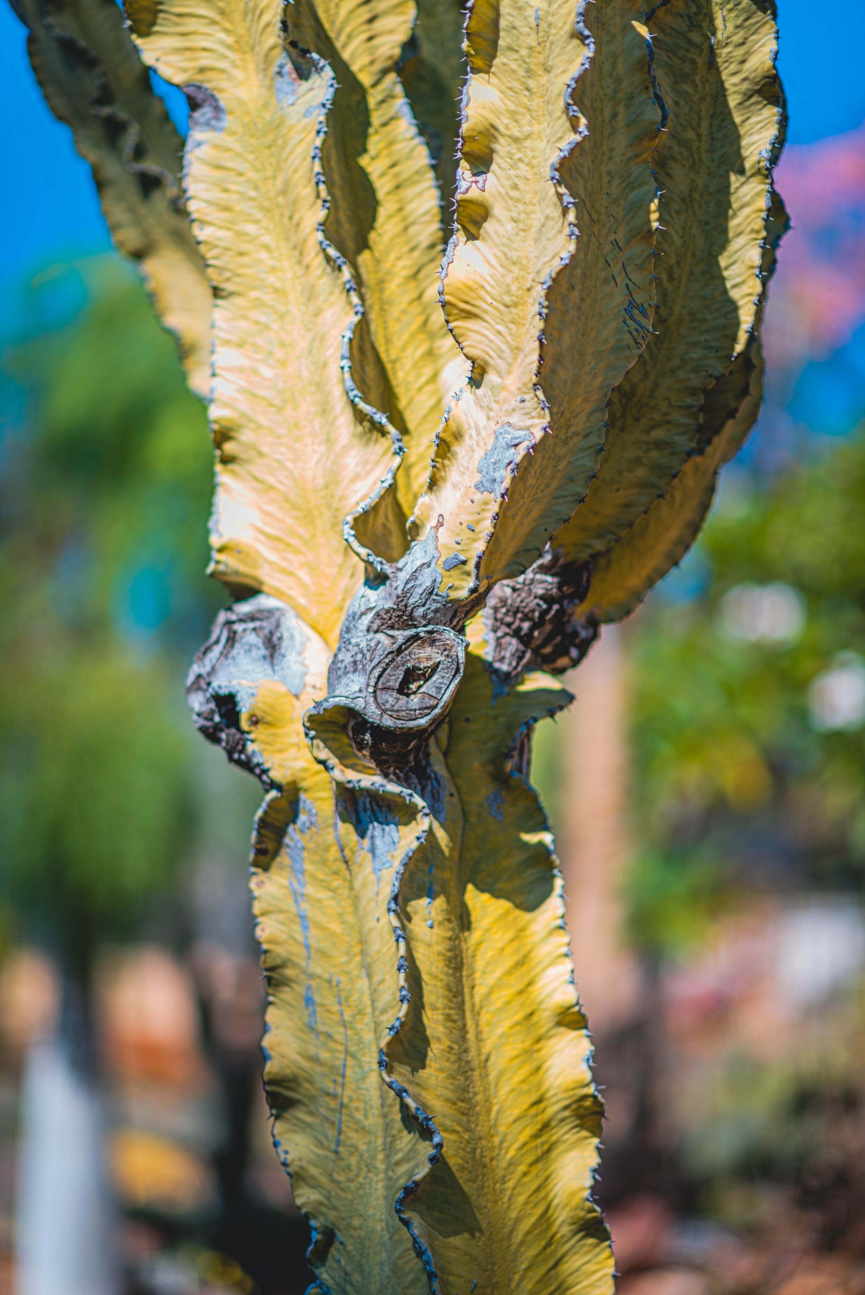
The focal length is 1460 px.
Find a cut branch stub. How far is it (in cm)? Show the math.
Location: (397, 664)
Edges: (376, 765), (433, 532)
Span in pixels = sqrt((433 - 376)^2 + (765 - 532)^2) = 240 px
Real span ≈ 7.0 cm
Distance from the camera = focal length * real span / span in pixels = 1460 * 7.0 / 240 = 42.6 cm
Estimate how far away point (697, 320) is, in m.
0.465
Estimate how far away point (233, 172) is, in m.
0.483
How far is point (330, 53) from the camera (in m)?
0.483
